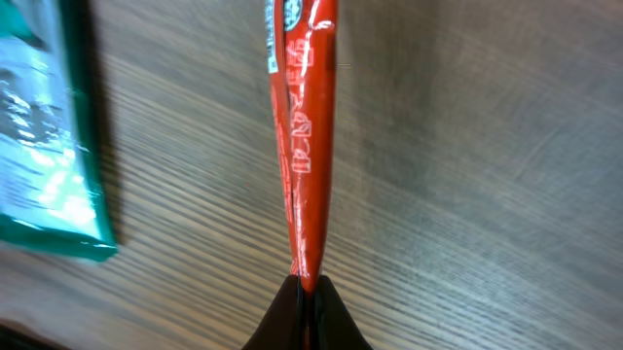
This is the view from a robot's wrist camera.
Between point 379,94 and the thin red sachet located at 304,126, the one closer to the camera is the thin red sachet located at 304,126.
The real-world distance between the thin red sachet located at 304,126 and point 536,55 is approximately 0.089 metres.
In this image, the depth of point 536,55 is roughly 0.107 metres.
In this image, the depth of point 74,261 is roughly 0.210 metres.
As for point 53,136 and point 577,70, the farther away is point 53,136.
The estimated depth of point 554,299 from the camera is 0.148 metres.
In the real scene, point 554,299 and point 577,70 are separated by 0.106 metres, point to point.
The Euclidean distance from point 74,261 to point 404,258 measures 0.213 metres.
